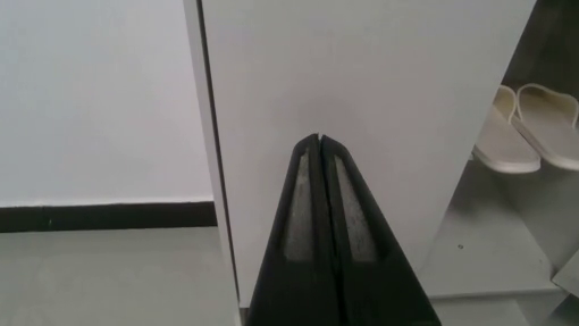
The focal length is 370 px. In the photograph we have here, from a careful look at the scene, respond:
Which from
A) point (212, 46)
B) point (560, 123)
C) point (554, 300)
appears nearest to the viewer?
point (212, 46)

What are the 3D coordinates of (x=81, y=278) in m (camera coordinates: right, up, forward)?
(-0.434, -0.241, 0.768)

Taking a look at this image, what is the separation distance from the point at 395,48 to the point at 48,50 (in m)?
0.567

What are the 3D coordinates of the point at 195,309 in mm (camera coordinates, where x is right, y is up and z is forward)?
(-185, -289, 730)

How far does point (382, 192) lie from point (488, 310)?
49.5 centimetres

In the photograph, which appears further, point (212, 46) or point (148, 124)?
point (148, 124)

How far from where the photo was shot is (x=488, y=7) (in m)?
0.291

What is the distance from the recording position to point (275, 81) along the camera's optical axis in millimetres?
315

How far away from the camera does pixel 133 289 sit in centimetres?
75.5

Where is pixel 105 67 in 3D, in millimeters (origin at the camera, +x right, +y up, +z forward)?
(-309, 160, 619)

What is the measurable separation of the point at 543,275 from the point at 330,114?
0.542 metres

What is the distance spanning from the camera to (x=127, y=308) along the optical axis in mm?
726

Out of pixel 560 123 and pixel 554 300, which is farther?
pixel 554 300

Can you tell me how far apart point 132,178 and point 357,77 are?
0.609 m

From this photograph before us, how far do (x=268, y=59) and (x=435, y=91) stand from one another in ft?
0.509

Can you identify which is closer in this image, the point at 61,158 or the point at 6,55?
the point at 6,55

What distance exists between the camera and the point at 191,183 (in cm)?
79.3

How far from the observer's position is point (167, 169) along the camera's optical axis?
766 millimetres

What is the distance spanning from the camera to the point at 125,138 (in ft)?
2.329

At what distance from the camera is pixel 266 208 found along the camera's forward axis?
41.3 cm

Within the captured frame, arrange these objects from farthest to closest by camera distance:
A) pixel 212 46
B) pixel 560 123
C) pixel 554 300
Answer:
pixel 554 300 > pixel 560 123 > pixel 212 46

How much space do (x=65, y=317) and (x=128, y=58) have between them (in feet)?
1.675

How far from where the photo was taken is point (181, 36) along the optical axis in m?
0.587
